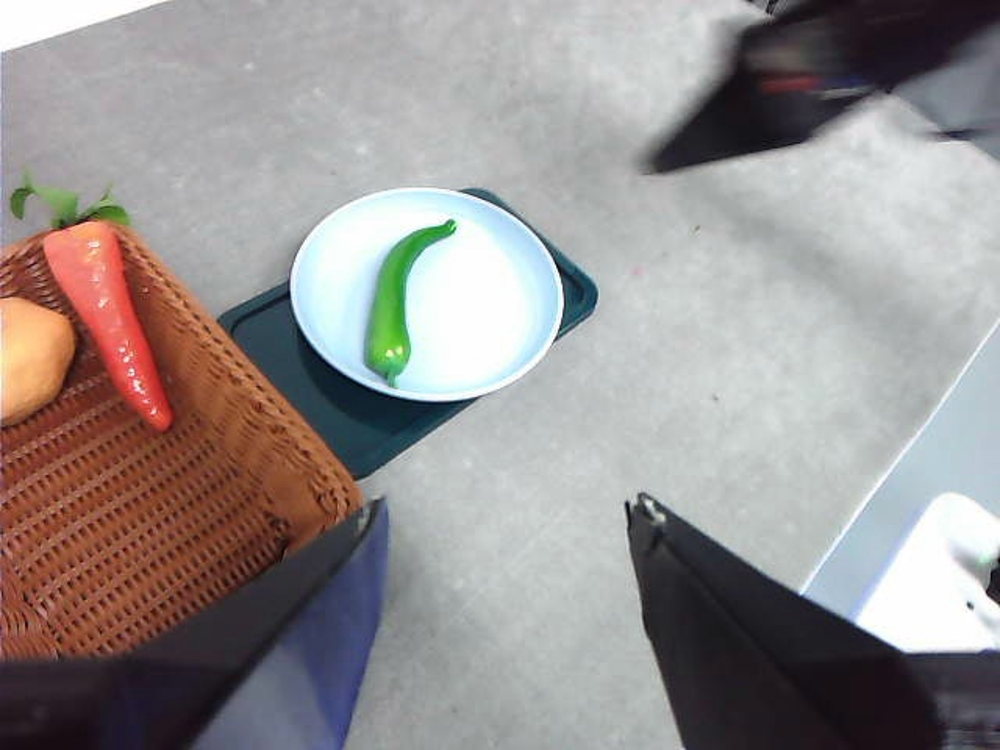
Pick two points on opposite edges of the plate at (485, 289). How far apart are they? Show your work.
Actual span ~ 20.4 cm
Edges: (291, 294), (561, 294)
Span in pixels = 561 - 291 = 270 px
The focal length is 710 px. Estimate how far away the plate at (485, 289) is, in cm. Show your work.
Distance = focal length * actual span / span in pixels = 710 * 20.4 / 270 = 53.6 cm
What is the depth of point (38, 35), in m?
0.65
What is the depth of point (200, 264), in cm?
54.1
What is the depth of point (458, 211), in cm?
59.9
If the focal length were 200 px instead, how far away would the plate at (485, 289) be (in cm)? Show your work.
Distance = focal length * actual span / span in pixels = 200 * 20.4 / 270 = 15.1 cm
